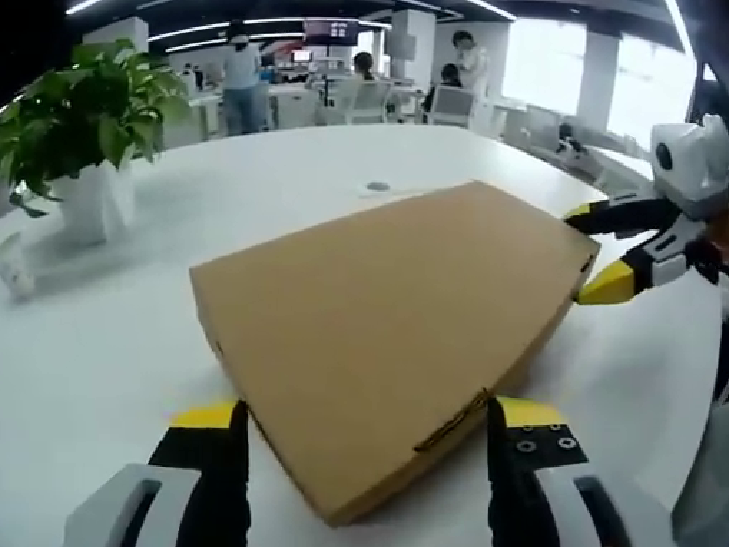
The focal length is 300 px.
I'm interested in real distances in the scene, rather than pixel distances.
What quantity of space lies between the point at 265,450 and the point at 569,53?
5.952 metres

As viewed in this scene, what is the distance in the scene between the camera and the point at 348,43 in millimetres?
2709

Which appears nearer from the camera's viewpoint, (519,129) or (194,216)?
(194,216)

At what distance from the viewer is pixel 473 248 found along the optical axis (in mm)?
195

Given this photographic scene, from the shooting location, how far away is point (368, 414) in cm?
10.4

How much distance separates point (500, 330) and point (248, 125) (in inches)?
111.77

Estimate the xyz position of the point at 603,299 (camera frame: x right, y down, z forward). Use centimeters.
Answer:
(16.8, 1.9, 16.5)

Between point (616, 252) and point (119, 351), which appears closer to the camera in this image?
point (119, 351)

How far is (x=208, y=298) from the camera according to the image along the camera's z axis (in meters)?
0.146

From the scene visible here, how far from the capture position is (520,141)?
3.308 meters

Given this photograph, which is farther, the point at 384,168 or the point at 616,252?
the point at 384,168

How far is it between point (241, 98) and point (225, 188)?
2312mm

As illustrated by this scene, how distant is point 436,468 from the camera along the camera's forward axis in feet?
0.532

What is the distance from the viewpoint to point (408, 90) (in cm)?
337.8

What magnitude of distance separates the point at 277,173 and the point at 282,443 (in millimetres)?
536

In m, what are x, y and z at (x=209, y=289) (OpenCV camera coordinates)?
(-0.084, 0.009, 0.150)

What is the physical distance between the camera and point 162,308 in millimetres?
255

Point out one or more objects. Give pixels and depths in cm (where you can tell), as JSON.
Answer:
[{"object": "closed brown shoe box", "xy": [391, 327], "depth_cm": 13.8}, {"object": "white round worktop", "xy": [76, 355]}, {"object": "small paper cup", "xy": [15, 265]}, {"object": "potted plant", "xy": [85, 125]}]
